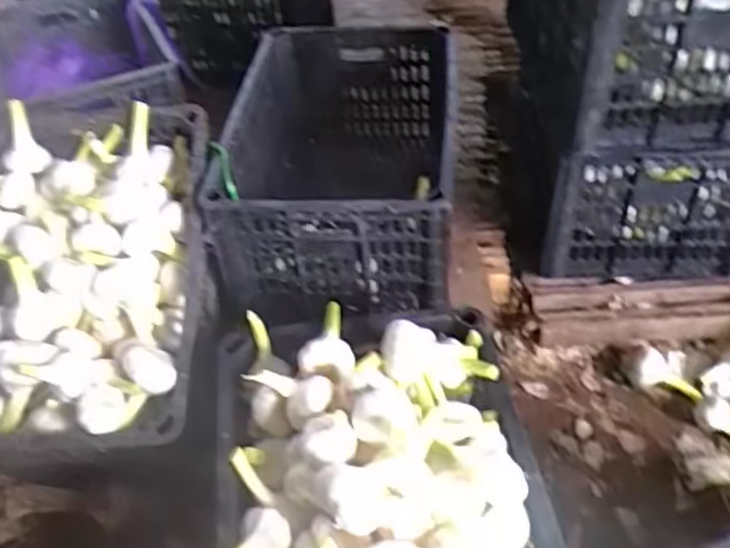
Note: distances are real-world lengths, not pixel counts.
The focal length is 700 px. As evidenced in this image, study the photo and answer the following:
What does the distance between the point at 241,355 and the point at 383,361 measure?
0.523 ft

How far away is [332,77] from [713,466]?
30.08 inches

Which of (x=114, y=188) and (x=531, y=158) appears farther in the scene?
(x=531, y=158)

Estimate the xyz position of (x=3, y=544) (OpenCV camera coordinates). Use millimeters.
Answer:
(-439, 329, 844)

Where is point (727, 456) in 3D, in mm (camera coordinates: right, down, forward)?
(457, 230, 876)

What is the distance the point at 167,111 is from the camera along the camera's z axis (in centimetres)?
85.5

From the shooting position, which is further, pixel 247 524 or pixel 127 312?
pixel 127 312

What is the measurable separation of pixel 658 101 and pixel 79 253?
0.702 m

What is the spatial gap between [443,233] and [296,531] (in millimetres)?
361

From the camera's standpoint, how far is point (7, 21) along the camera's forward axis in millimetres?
1266

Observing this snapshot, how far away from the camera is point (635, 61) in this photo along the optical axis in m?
0.798

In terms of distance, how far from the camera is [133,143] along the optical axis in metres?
0.875

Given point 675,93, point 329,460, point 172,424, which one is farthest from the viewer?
point 675,93

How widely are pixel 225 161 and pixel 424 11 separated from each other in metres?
0.913

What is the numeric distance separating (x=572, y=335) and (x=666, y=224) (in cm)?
19.6

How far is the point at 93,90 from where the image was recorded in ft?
3.349

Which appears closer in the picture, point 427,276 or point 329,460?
point 329,460

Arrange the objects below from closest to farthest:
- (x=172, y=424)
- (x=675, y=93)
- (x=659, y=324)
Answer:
(x=172, y=424) < (x=675, y=93) < (x=659, y=324)

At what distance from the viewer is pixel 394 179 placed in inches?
43.96

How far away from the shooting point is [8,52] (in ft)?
4.224

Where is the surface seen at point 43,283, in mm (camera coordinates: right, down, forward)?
(-365, 11, 790)

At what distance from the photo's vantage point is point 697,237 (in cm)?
96.0

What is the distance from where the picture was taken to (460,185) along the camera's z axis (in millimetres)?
1111
